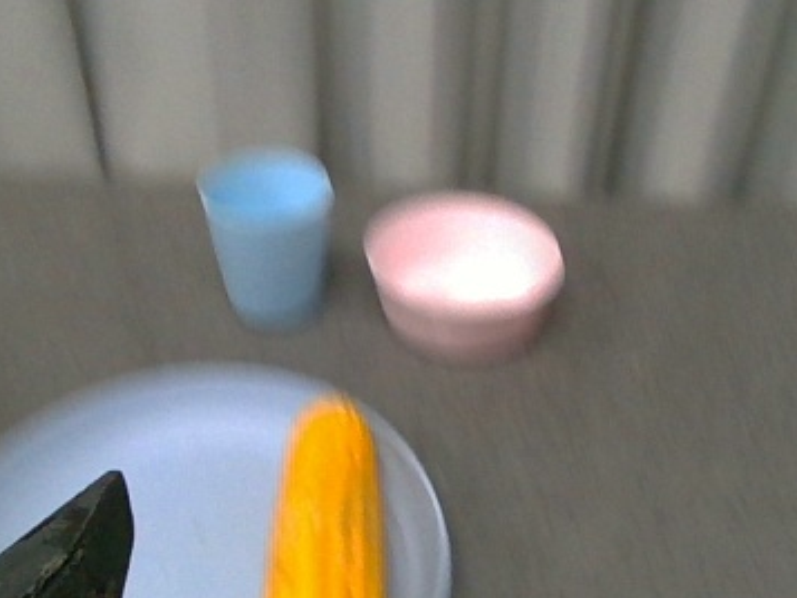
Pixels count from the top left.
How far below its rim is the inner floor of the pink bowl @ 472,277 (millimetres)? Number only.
45
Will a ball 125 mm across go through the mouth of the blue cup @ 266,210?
no
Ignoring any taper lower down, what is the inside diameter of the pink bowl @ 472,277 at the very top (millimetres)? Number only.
113
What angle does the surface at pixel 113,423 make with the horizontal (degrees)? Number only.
51
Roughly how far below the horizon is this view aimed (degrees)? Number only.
36
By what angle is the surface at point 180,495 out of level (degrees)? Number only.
2
